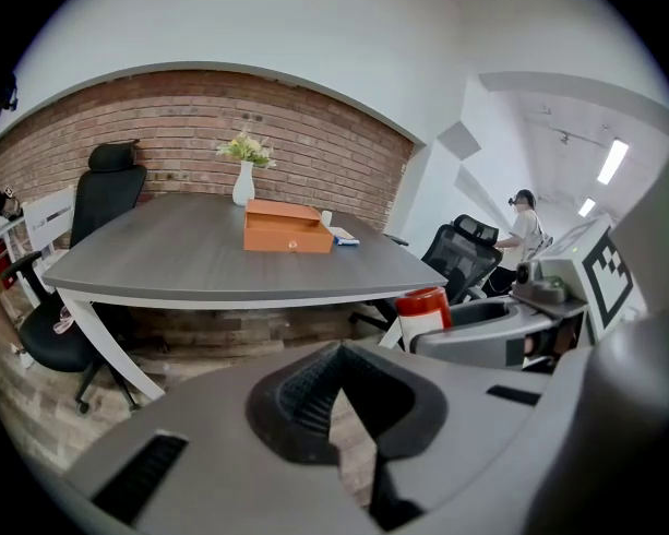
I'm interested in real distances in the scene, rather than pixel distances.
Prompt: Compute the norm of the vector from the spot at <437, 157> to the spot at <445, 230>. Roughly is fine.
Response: I get 0.55 m.

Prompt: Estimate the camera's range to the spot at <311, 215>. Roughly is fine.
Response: It's 0.54 m away.

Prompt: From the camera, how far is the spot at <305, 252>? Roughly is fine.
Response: Maybe 0.44 m.

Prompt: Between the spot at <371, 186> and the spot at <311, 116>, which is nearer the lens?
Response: The spot at <311, 116>, I think.

